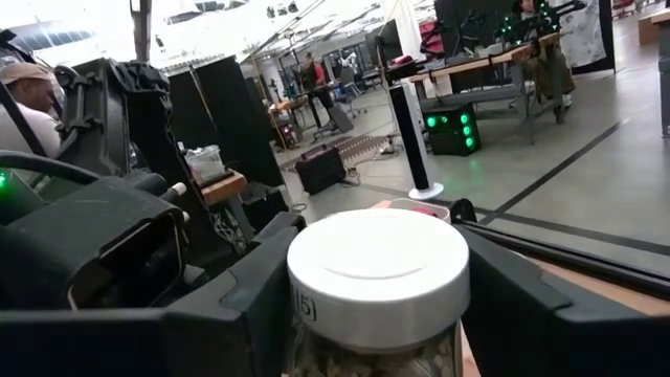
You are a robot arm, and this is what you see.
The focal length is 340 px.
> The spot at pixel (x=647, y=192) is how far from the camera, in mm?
2075 mm
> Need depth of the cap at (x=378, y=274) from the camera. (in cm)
7.6 cm
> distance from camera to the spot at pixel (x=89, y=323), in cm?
3.5 cm
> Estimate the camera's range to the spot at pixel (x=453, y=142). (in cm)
390.0 cm
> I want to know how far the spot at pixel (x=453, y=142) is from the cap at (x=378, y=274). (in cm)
409.2 cm
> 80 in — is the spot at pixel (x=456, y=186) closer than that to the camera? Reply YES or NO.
NO
